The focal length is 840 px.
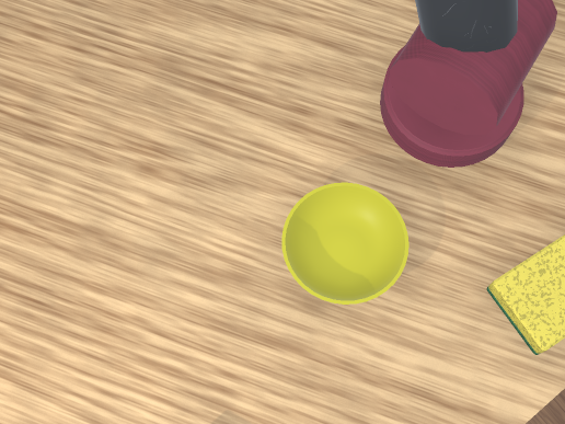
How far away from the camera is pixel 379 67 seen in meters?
0.79

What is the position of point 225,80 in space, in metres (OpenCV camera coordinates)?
(-0.054, -0.123, 0.786)

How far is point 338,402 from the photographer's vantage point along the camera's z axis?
2.282ft

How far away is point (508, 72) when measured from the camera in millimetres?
637

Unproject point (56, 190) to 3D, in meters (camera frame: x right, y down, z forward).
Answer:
(-0.204, -0.020, 0.752)

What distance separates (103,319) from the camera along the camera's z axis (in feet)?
2.35

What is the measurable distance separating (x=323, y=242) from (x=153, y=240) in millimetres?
149

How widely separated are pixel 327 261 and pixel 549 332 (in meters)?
0.19

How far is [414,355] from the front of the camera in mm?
708

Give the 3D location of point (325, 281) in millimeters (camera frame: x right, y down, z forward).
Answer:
(37, 59, 721)

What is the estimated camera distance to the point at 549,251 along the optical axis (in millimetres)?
711

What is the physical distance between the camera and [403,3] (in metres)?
0.81

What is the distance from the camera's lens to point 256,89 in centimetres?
78.4

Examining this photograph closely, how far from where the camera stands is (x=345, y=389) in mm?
699
